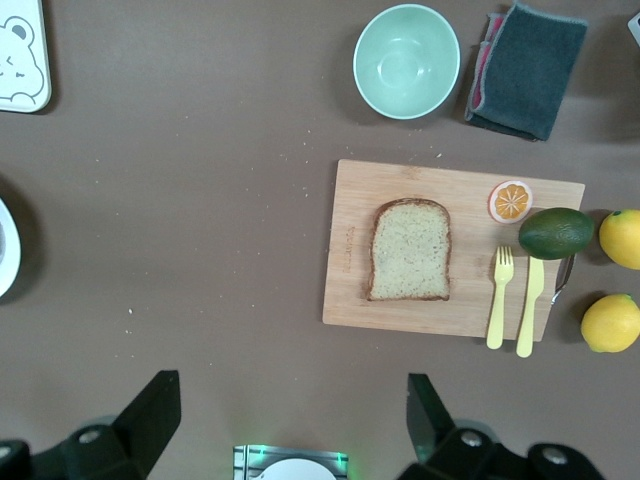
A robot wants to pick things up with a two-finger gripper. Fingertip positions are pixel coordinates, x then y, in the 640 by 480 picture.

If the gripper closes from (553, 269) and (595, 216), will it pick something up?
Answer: No

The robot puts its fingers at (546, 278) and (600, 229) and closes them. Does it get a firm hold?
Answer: No

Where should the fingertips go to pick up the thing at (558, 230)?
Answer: [[531, 263], [571, 201]]

